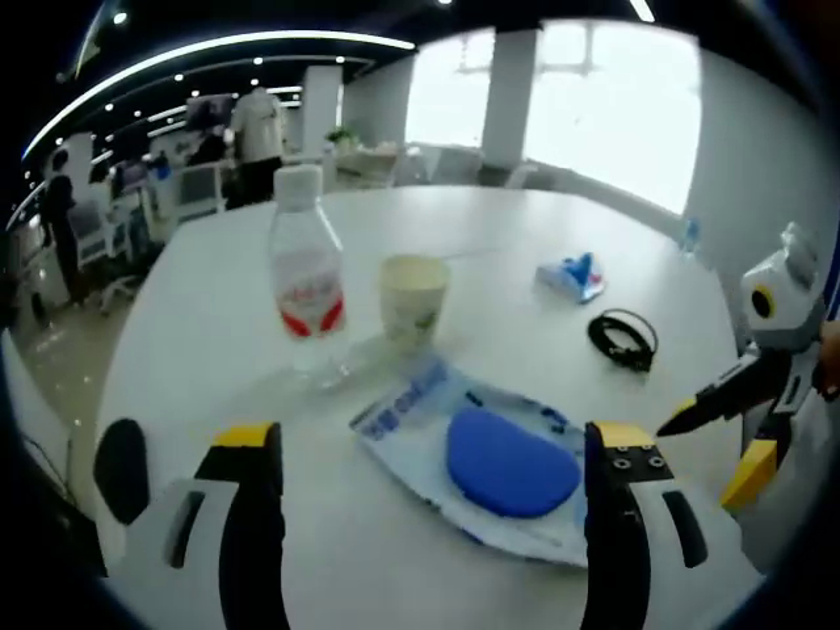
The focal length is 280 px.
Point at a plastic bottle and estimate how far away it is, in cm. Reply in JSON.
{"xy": [305, 246], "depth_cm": 15.6}
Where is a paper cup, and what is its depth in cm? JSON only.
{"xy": [418, 292], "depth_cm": 22.1}
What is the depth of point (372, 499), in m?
0.147
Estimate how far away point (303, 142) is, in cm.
415.0
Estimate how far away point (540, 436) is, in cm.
19.5
